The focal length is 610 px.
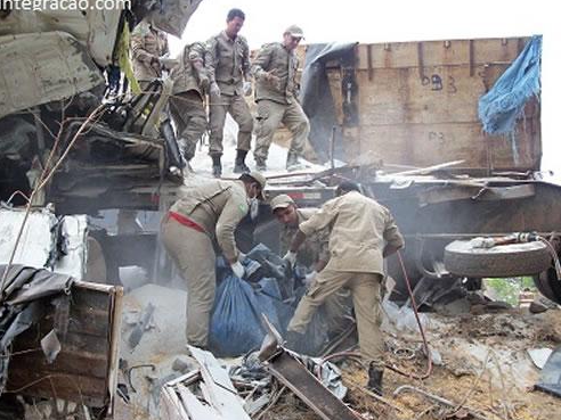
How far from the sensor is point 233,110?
7847mm

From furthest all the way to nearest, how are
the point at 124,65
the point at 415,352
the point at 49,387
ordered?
the point at 124,65 > the point at 415,352 > the point at 49,387

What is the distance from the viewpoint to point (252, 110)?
9773 mm

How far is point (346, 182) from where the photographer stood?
5532 millimetres

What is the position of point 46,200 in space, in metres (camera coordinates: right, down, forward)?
(-2.25, -0.09, 5.85)

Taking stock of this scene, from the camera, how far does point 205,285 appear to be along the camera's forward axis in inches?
195

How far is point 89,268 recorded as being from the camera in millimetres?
4978

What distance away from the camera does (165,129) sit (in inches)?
256

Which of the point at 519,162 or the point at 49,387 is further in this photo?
the point at 519,162

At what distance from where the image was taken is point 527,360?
17.0ft

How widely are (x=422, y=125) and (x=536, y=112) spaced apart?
1.59 m

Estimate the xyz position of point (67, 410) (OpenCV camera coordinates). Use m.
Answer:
(-1.21, 1.14, 3.44)

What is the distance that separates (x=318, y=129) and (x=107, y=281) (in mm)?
5022

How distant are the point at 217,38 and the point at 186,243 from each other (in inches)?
140

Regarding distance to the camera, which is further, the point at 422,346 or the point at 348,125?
the point at 348,125

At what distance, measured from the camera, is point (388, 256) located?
6142 millimetres

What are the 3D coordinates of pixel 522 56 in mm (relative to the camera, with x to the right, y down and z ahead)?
(3437, -2184, 8857)

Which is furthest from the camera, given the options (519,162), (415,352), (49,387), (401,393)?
(519,162)

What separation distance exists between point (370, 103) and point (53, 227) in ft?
20.0

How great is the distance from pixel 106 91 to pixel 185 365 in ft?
11.7

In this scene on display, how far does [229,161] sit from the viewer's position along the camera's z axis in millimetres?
8612

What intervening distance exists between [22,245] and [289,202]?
2.28 metres

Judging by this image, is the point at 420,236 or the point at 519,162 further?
the point at 519,162
